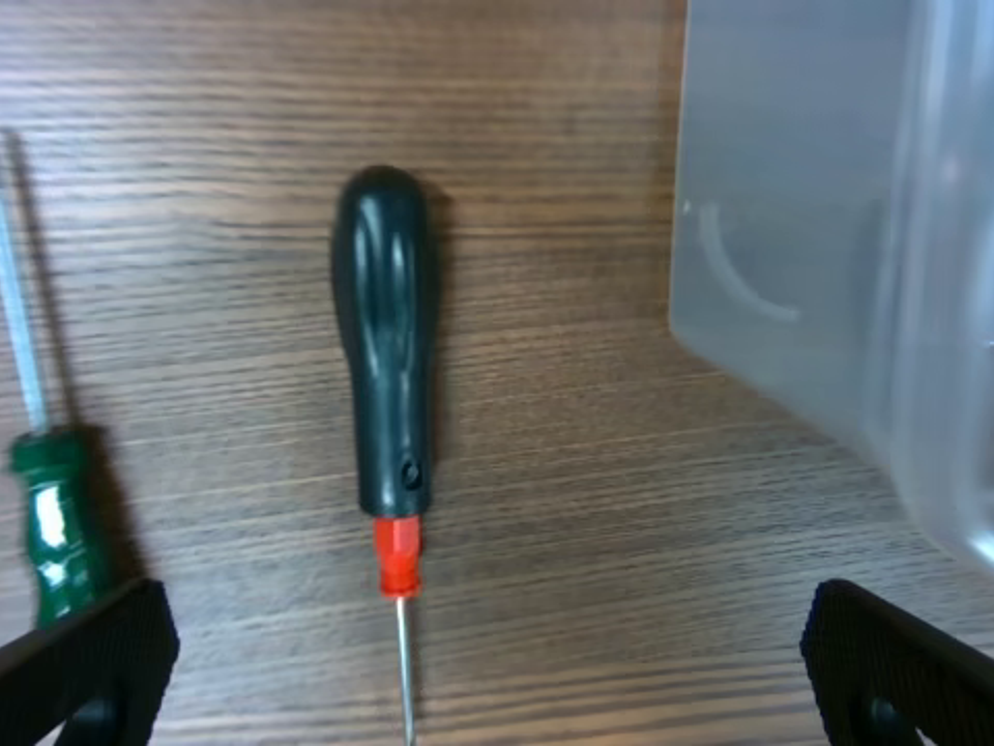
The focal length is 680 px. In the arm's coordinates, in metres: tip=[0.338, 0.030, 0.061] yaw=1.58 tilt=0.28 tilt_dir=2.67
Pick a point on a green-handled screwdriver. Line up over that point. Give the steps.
Green-handled screwdriver: pixel (48, 452)
Going straight down, the gripper lands at: (450, 443)
Offset right in the image ≈ -0.088 m
Offset up in the image ≈ 0.004 m
Image right, in the arm's axes = (cos(yaw), sin(yaw)) = (cos(1.58), sin(1.58)) = (-0.009, 1.000)
Image up, in the arm's axes = (-sin(yaw), cos(yaw)) = (-1.000, -0.009)
Move = offset right × image right + offset up × image up = -0.088 × (-0.009, 1.000) + 0.004 × (-1.000, -0.009) = (-0.003, -0.088) m
Goal = tip + move = (0.338, 0.030) + (-0.003, -0.088) = (0.335, -0.058) m
Length of the move = √((-0.003)² + (-0.088)²) = 0.088 m
Lined up before the move (within 0.02 m)? 0.088 ≥ 0.02, so no
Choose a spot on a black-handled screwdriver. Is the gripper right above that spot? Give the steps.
Black-handled screwdriver: pixel (384, 251)
Going straight down, the gripper lands at: (450, 443)
Offset right in the image ≈ -0.015 m
Offset up in the image ≈ 0.048 m
Image right, in the arm's axes = (cos(yaw), sin(yaw)) = (cos(1.58), sin(1.58)) = (-0.009, 1.000)
Image up, in the arm's axes = (-sin(yaw), cos(yaw)) = (-1.000, -0.009)
Move = offset right × image right + offset up × image up = -0.015 × (-0.009, 1.000) + 0.048 × (-1.000, -0.009) = (-0.048, -0.015) m
Goal = tip + move = (0.338, 0.030) + (-0.048, -0.015) = (0.290, 0.015) m
Length of the move = √((-0.048)² + (-0.015)²) = 0.050 m
Lined up (within 0.02 m)? 0.050 ≥ 0.02, so no
